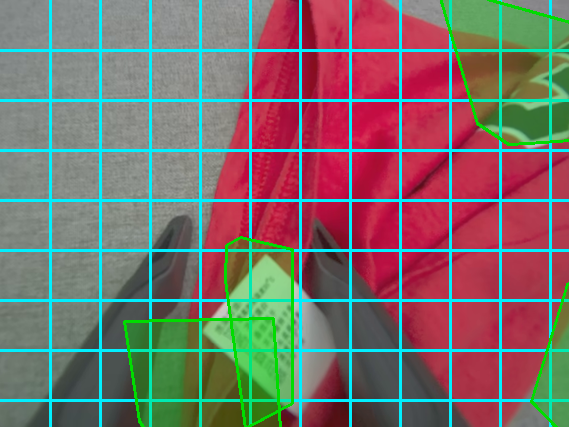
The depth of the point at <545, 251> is 114mm.
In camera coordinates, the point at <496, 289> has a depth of 107mm.
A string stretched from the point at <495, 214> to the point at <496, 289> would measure 28mm.
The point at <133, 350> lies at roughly 59mm from the camera.
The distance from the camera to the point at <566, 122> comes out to 127mm.
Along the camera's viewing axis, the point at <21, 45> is 110mm out.
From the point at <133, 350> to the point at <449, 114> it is 144mm.
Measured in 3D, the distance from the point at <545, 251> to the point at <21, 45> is 229mm.
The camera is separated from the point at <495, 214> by 115mm.
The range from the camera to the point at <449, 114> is 130mm.
